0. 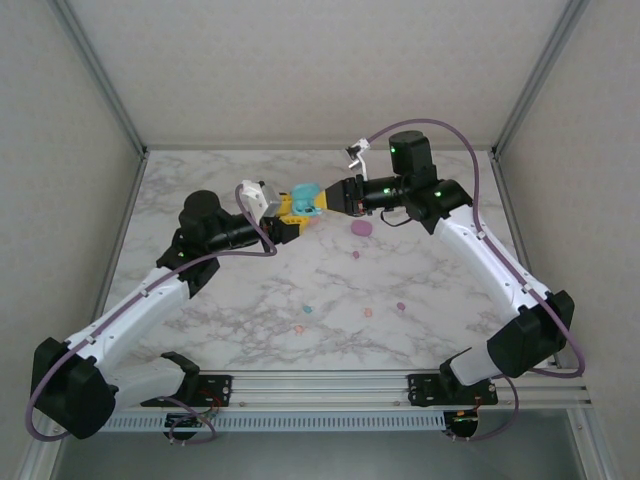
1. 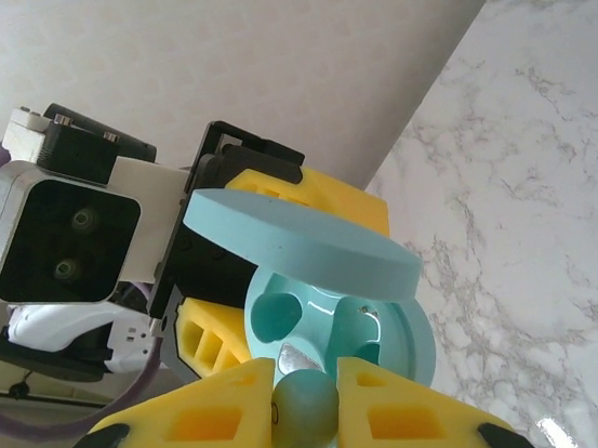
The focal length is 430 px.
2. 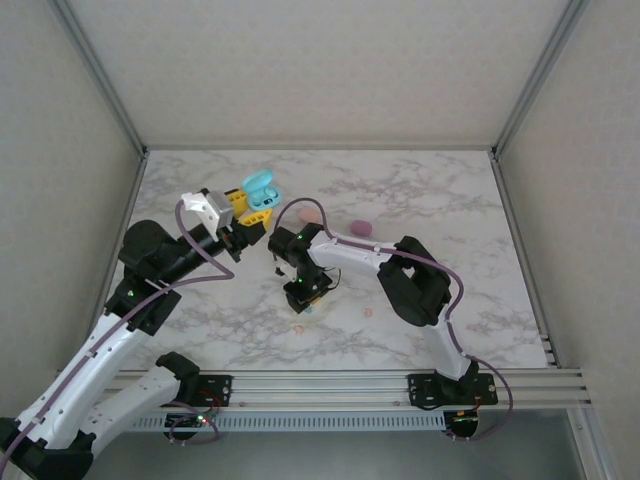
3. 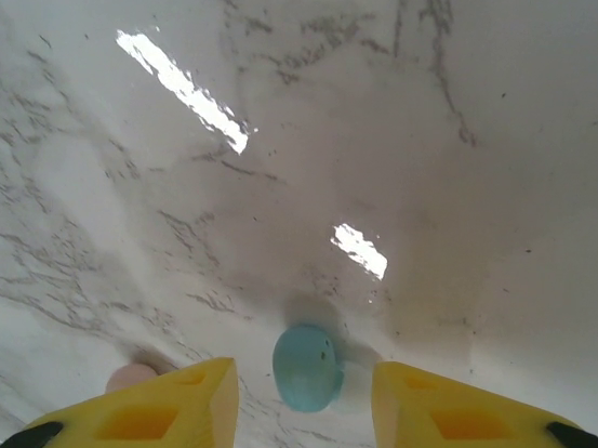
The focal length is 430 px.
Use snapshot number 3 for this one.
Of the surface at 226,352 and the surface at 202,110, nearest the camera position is the surface at 202,110.
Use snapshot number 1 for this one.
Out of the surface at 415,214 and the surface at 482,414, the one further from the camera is the surface at 415,214.
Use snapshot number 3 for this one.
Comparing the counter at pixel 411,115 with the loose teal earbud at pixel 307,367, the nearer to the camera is the counter.
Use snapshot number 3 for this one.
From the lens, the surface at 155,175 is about 9 cm away.
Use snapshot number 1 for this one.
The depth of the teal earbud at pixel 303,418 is 8 cm.
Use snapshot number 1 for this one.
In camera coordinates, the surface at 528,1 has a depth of 54 cm.
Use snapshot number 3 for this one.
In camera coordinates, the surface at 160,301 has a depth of 11 cm.
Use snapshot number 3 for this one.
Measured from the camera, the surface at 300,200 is 9 cm away.
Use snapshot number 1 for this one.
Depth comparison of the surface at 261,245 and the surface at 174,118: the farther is the surface at 174,118.
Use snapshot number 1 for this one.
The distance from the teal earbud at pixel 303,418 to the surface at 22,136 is 14 cm.
